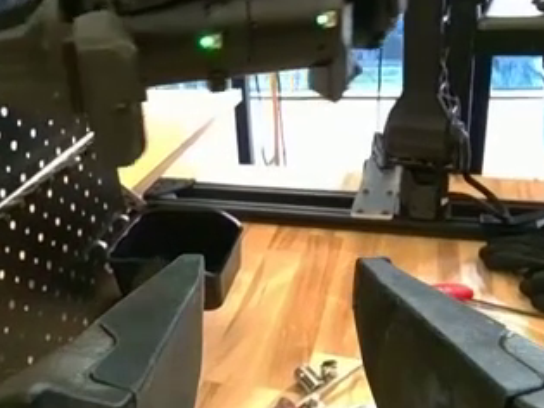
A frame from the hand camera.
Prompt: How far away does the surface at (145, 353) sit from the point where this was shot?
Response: 0.067 metres

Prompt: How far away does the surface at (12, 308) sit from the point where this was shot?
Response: 0.387 metres

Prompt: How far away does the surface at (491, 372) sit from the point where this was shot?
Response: 0.065 metres

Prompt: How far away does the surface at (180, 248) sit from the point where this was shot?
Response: 0.596 metres

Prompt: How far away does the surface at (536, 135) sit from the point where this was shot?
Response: 3.174 metres

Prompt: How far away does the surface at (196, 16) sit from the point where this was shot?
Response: 0.263 metres

